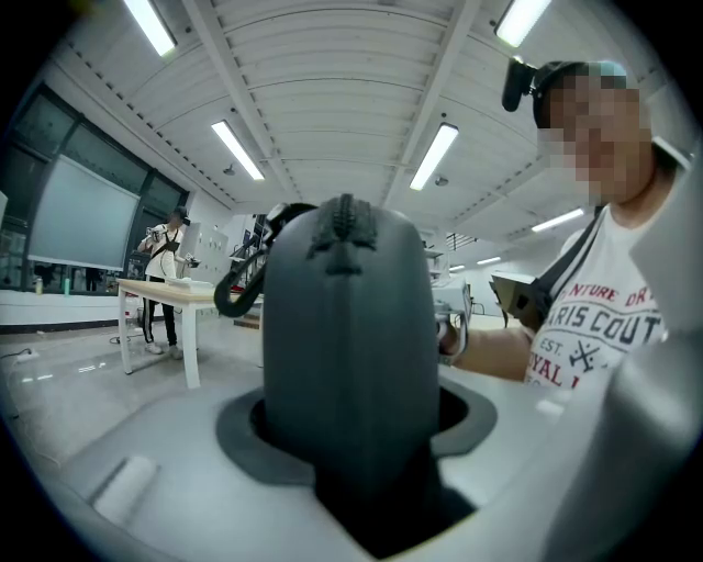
Question: What's the camera's distance to pixel [215, 392]? [inches] Roughly is fine.
Answer: 2 in.

